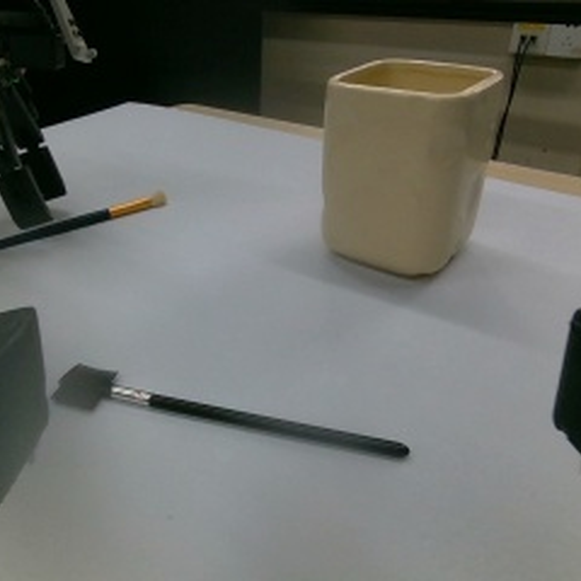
[request] will need to grip the cup, how wide is it
Give it in cm. No need to be exact.
[reply] The width across the cup works out to 9 centimetres.
[request] How much does the cup measure along its longest side? Give it in cm. No need to be exact.
[reply] The estimated length of the cup is 13 centimetres.
[request] How much is the distance from the cup at x=410, y=117 to the makeup brush at x=151, y=202? Give it in cm. No need to be exact.
[reply] Measured in 3D, the distance from the cup at x=410, y=117 to the makeup brush at x=151, y=202 is 23 centimetres.
[request] Distance of the cup from the lens? Give it in cm. No need to be exact.
[reply] From where the picture was taken, the cup is about 27 centimetres away.
